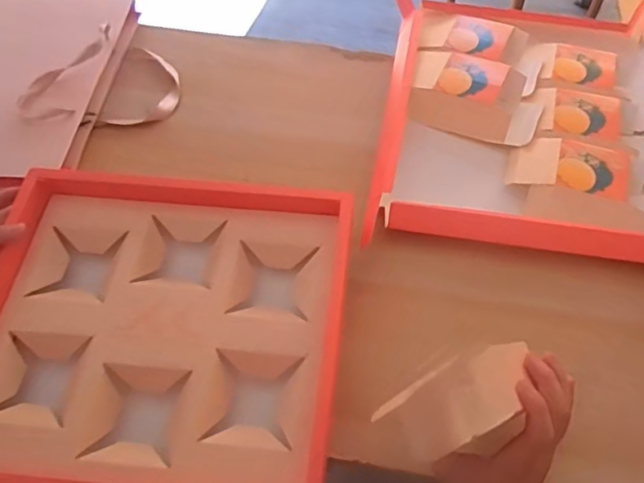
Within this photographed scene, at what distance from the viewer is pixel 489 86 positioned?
2.405ft

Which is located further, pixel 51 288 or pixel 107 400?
pixel 51 288

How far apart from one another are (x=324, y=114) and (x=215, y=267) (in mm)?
308

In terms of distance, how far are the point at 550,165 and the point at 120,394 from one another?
559 millimetres

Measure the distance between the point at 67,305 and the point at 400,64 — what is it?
1.758ft

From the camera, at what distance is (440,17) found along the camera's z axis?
0.822 m

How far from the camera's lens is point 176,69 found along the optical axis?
0.827 m

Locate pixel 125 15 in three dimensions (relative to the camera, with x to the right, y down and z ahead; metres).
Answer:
(-0.303, -0.351, 0.862)

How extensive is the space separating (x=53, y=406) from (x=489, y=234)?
0.492 meters

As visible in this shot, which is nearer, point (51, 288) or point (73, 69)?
point (51, 288)

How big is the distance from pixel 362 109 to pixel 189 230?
1.019ft

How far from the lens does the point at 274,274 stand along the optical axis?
1.960 feet

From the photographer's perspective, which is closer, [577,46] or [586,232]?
[586,232]

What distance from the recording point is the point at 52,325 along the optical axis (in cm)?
55.2

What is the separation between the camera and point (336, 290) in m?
0.531

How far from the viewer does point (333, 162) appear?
0.738 m

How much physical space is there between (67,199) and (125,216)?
6.8cm

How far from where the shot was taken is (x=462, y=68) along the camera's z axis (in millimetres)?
749

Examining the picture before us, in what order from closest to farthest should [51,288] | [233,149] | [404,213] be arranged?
1. [51,288]
2. [404,213]
3. [233,149]

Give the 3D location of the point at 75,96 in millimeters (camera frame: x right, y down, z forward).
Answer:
(-333, -197, 756)

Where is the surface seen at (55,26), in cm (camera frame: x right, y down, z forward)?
(-41.8, -33.9, 88.0)

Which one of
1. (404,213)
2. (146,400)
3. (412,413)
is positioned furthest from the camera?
(404,213)

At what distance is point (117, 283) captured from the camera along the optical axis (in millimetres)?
579
